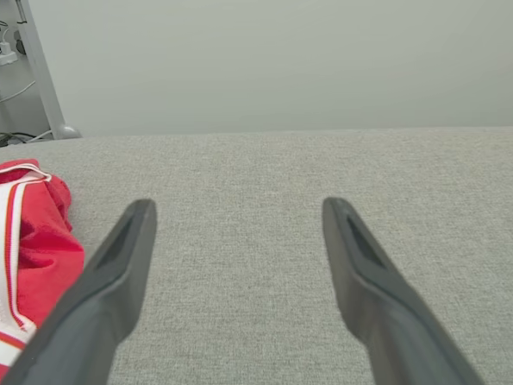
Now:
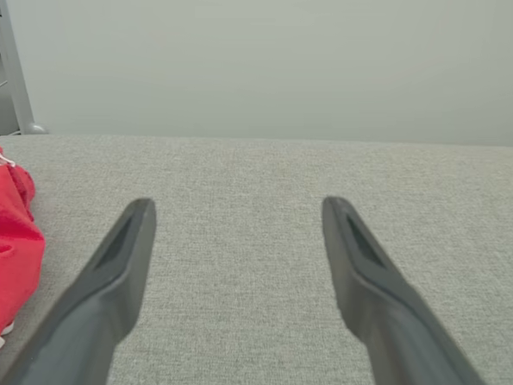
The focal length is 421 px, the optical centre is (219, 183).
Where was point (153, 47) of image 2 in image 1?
[176, 43]
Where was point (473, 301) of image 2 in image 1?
[511, 296]
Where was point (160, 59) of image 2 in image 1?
[183, 54]
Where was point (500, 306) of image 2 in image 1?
out of view
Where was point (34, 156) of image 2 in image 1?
[67, 163]
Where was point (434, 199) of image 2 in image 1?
[468, 189]
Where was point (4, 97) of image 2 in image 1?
[34, 97]
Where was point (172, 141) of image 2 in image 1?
[199, 139]
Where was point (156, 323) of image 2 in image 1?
[194, 327]
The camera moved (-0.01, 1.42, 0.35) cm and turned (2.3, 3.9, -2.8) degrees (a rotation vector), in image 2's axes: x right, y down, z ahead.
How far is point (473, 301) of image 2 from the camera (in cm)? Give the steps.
In image 1: (511, 296)
Lens distortion: too large to triangulate
Estimated depth ≈ 25.9 cm
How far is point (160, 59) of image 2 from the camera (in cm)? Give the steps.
In image 1: (183, 54)
Lens distortion: small
With the camera's turn undone = (183, 54) rotated by (-2.3, -3.9, 2.8) degrees = (160, 69)
Parallax in y = 69 − 59 = 10 px
Pixels from centre = 69 − 183 = -114 px
Depth = (focal length × move down − pixels from centre × move ahead) ÷ parallax = (421 × 1.42 − (-114) × 0.35) ÷ 10 = (597.82 − (-39.9)) ÷ 10 = 637.72 ÷ 10 = 63.8 cm
